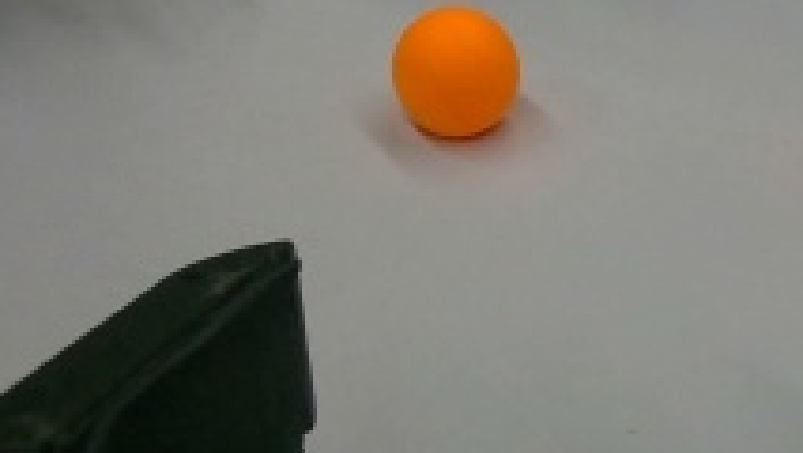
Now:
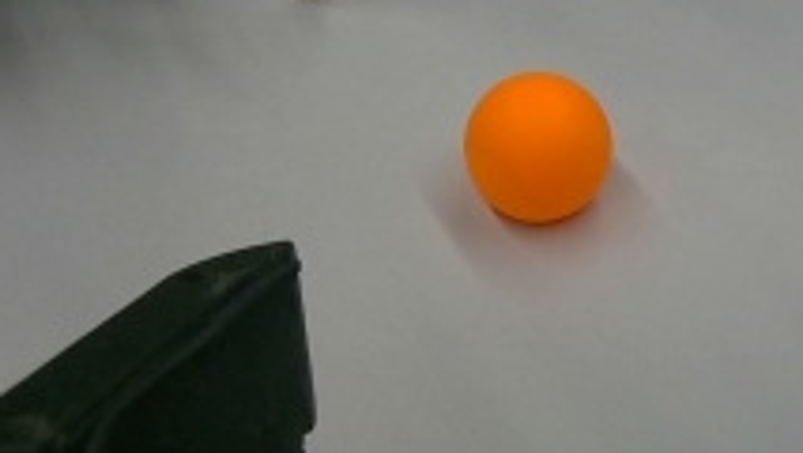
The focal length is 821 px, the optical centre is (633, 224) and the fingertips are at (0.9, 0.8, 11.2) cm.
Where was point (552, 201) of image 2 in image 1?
[470, 114]
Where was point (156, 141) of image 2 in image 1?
[107, 90]
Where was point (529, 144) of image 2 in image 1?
[450, 61]
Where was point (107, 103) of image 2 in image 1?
[58, 63]
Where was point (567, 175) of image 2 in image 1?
[483, 91]
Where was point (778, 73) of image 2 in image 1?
[662, 35]
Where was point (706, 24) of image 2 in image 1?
[600, 1]
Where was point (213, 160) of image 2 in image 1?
[161, 104]
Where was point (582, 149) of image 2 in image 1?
[496, 69]
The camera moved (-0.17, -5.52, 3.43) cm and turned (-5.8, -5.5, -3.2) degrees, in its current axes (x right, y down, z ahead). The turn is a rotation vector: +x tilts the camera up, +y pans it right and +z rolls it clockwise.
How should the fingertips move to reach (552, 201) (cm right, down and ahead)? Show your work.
Same point in image 1: (470, 114)
Lens distortion: small
Corrected for the turn = (470, 114) rotated by (5.8, 5.5, 3.2) degrees = (557, 23)
Disparity in y = 23 - 201 = -178 px
Pixels from centre = 23 - 224 = -201 px
Depth = (focal length * move down - pixels from centre * move ahead) / disparity = (821 * (-5.52) - (-201) * 3.43) / (-178) = (-4531.92 - (-689.43)) / (-178) = -3842.49 / (-178) = 21.6 cm
Right of the camera = (x - centre x) * depth / focal length = (552 - 633) * 21.6 / 821 = -2.1 cm
Down from the camera = (y - centre y) * depth / focal length = (201 - 224) * 21.6 / 821 = -0.6 cm
From the fingertips = (right, down, depth) - fingertips = (-2.1, -0.6, 21.6) - (0.9, 0.8, 11.2) = (-3.0, -1.4, 10.4) cm
Would the fingertips close on that exact spot? no
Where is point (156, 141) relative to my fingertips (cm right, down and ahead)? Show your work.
Same point in image 1: (107, 90)
Lens distortion: small
Corrected for the turn = (107, 90) rotated by (5.8, 5.5, 3.2) degrees = (212, -14)
Disparity in y = -14 - 141 = -155 px
Pixels from centre = -14 - 224 = -238 px
Depth = (focal length * move down - pixels from centre * move ahead) / disparity = (821 * (-5.52) - (-238) * 3.43) / (-155) = (-4531.92 - (-816.34)) / (-155) = -3715.58 / (-155) = 24.0 cm
Right of the camera = (x - centre x) * depth / focal length = (156 - 633) * 24.0 / 821 = -13.9 cm
Down from the camera = (y - centre y) * depth / focal length = (141 - 224) * 24.0 / 821 = -2.4 cm
From the fingertips = (right, down, depth) - fingertips = (-13.9, -2.4, 24.0) - (0.9, 0.8, 11.2) = (-14.8, -3.2, 12.8) cm
Would the fingertips close on that exact spot? no
